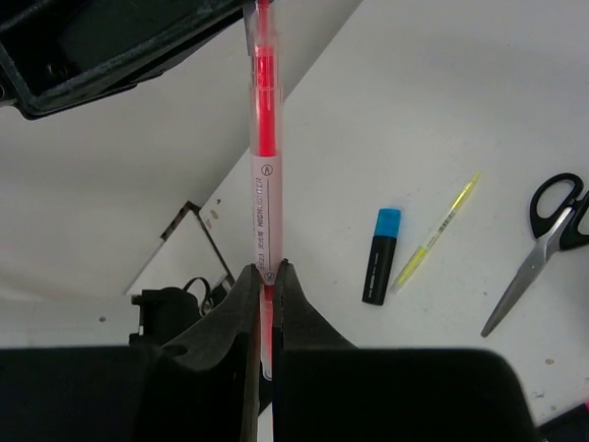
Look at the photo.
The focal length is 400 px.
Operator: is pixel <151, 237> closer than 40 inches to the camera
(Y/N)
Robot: Y
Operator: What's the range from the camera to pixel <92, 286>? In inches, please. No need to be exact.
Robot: 30 inches
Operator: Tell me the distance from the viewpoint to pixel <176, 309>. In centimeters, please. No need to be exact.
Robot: 44 centimeters
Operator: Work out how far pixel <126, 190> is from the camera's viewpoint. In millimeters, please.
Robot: 679 millimeters
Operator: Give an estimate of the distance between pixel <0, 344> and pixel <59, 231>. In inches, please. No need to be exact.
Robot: 14 inches
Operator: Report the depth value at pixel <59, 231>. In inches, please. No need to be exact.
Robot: 26 inches
